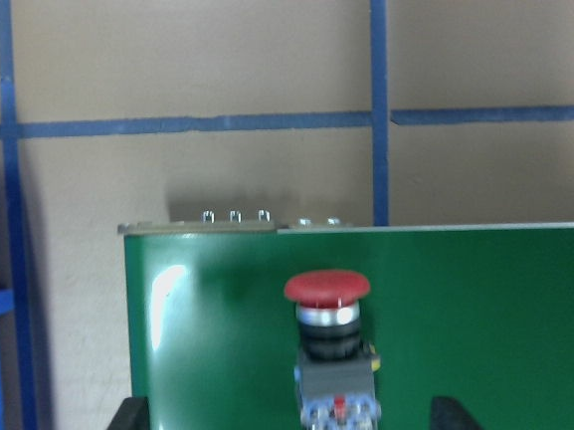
Q1. Looking down the gripper's axis, how far ahead of the tips is the red-capped button at (318,289) (mm)? Digits only.
A1. 72

Q2. Does the red-capped button at (318,289) lie left or right of the jaws?
A2. right

Q3. What vertical offset, in the gripper frame, lies between the red-capped button at (318,289) and the gripper's approach axis (mm)?
A3. up by 25

